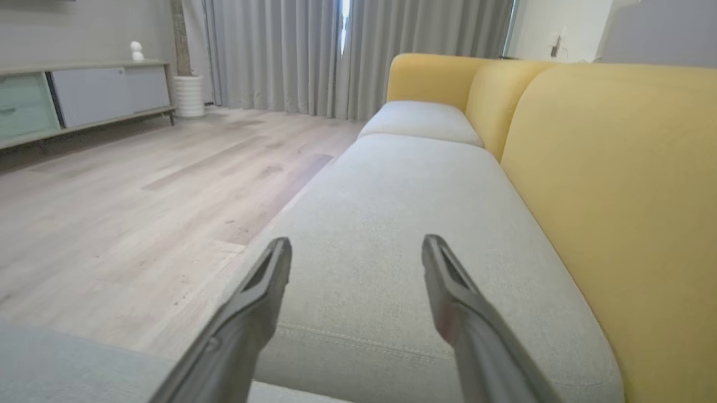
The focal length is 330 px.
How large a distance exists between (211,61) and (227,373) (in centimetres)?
401.2

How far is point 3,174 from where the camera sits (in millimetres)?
1580

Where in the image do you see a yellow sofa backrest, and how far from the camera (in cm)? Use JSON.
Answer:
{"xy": [643, 188], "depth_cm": 46.9}

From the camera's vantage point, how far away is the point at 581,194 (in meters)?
0.636

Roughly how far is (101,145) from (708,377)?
9.107 feet

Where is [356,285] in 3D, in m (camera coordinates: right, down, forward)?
(-0.002, 0.117, 0.451)

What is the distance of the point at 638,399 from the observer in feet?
1.252

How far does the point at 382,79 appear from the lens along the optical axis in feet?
10.710

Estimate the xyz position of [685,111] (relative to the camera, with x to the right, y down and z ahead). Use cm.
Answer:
(44.8, -12.3, 44.3)

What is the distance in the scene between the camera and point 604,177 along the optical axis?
575 mm

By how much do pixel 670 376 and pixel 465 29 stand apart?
3.197 meters

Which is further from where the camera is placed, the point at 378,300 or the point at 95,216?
the point at 95,216

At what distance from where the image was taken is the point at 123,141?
7.285 ft

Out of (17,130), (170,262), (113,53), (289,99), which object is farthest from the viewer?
(289,99)

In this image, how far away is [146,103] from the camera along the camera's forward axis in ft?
7.776

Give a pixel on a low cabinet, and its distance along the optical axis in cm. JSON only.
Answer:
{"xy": [26, 105], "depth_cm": 162.5}

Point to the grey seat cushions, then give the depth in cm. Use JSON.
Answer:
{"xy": [405, 221], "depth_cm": 61.4}

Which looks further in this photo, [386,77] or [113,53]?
[386,77]

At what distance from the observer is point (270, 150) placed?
224.2 centimetres

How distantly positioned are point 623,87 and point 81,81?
8.245 ft
